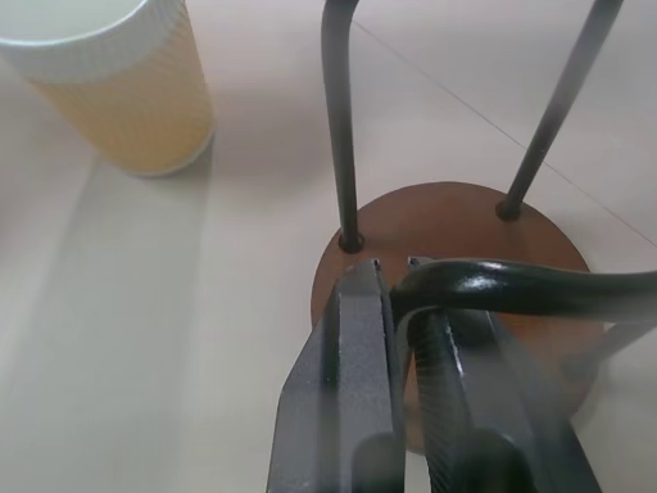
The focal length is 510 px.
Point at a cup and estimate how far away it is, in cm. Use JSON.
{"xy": [78, 3], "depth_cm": 19.9}
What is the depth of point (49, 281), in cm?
21.0
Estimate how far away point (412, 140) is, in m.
0.24
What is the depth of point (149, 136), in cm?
21.0
